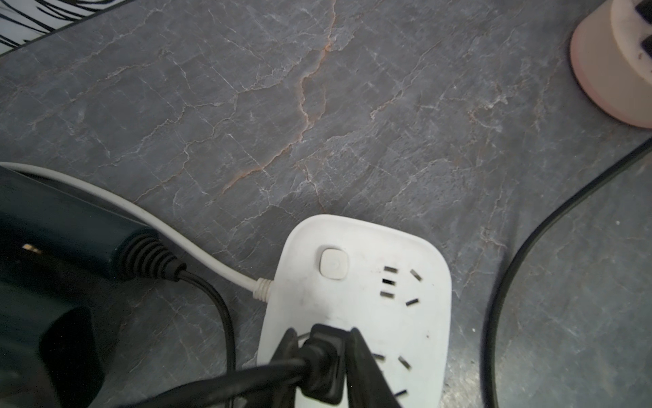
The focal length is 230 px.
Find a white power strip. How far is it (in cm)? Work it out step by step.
Location: (383, 293)
Edge pixels: (273, 281), (449, 332)
Apparent size = √((449 - 273)² + (332 - 281)²) = 183 px
Physical size ≈ 9.8 cm
Distance = focal length · physical size / apparent size = 230 · 9.8 / 183 = 12.3 cm
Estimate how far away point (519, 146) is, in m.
0.18
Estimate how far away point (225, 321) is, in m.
0.14
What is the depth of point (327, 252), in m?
0.12
